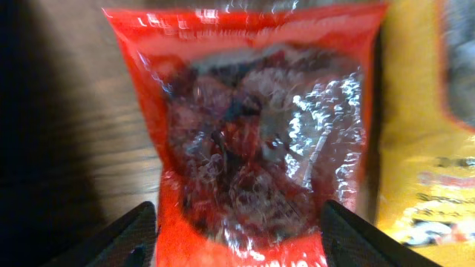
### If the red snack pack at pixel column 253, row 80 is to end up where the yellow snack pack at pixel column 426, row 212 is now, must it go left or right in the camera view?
right

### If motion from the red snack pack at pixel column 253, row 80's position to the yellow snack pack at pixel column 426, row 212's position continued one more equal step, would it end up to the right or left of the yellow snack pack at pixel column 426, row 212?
right

